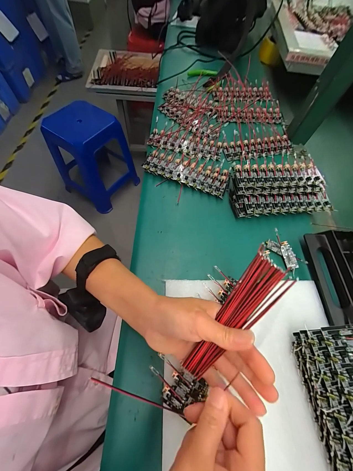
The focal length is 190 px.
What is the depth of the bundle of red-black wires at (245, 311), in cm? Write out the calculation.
Endpoints: (274, 263), (197, 378)
Actual size ≈ 13.0 cm
Apparent size = √((274 − 197)² + (378 − 263)²) = 138 px
Depth = focal length × actual size / apparent size = 190 × 13.0 / 138 = 17.9 cm
